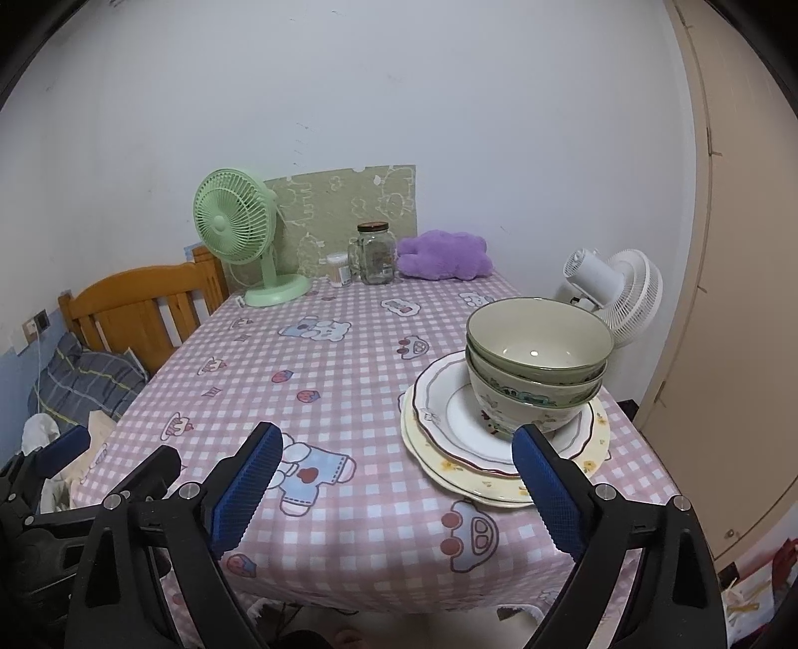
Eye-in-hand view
Right or left: which direction should I push the green fan to widen its gap from the photo's centre line?
1: left
2: right
1
After rotating the photo 90 degrees clockwise, is the green fan higher or lower than the purple plush?
1: higher
2: lower
1
